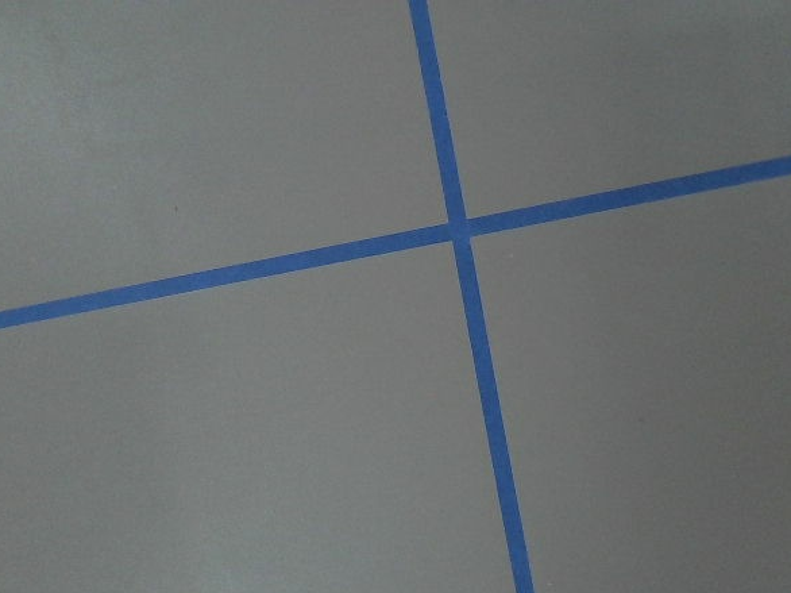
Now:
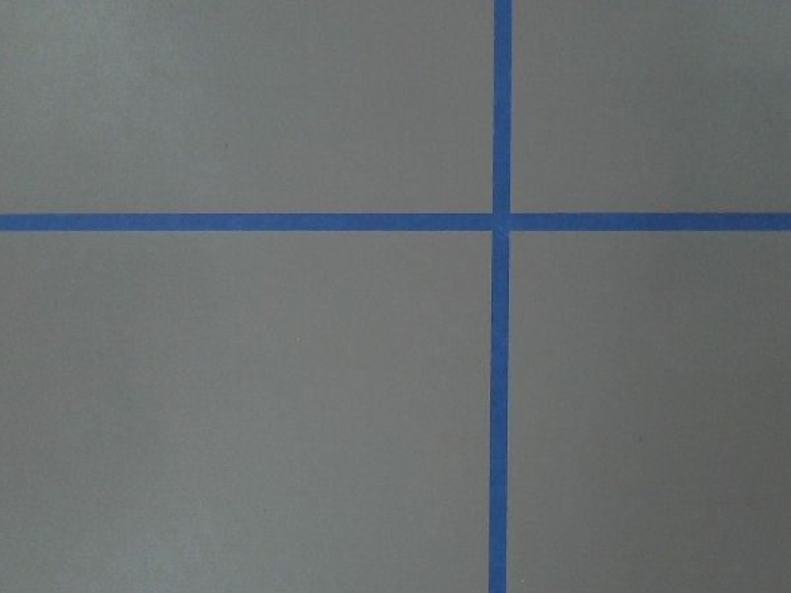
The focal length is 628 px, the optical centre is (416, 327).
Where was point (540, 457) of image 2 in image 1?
[543, 457]
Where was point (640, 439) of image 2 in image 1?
[640, 421]
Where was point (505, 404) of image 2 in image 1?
[498, 411]
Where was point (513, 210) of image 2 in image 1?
[469, 215]
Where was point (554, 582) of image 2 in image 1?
[581, 580]
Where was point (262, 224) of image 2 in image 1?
[225, 278]
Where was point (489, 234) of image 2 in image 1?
[449, 244]
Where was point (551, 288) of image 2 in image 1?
[522, 286]
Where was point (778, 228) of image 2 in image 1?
[739, 182]
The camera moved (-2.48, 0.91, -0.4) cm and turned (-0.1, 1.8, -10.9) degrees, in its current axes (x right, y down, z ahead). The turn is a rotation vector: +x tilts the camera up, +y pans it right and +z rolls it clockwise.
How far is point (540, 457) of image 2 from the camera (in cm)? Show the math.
Match in image 1: (543, 457)
Lens distortion: small
With the camera's turn undone = (543, 457) rotated by (0.1, -1.8, 10.9) degrees = (496, 475)
Parallax in x = 496 - 540 = -44 px
Pixels from centre = 496 - 416 = 80 px
Depth = (focal length * move right - pixels from centre * move ahead) / parallax = (628 * (-2.48) - 80 * (-0.4)) / (-44) = (-1557.44 - (-32)) / (-44) = -1525.44 / (-44) = 34.7 cm
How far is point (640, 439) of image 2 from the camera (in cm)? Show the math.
Match in image 1: (640, 421)
Lens distortion: small
With the camera's turn undone = (640, 421) rotated by (0.1, -1.8, 10.9) degrees = (597, 457)
Parallax in x = 597 - 640 = -43 px
Pixels from centre = 597 - 416 = 181 px
Depth = (focal length * move right - pixels from centre * move ahead) / parallax = (628 * (-2.48) - 181 * (-0.4)) / (-43) = (-1557.44 - (-72.4)) / (-43) = -1485.04 / (-43) = 34.5 cm
